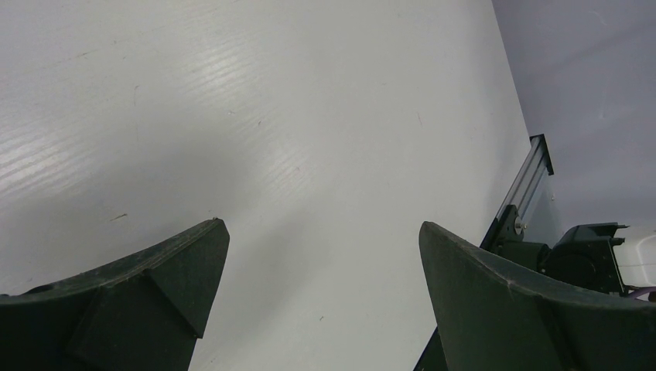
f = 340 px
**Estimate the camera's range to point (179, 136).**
0.208 metres

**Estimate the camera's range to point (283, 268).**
0.255 metres

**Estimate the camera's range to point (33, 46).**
0.164 metres

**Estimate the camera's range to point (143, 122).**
0.195 metres

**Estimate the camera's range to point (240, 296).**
0.231 metres

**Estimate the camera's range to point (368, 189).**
0.322 metres

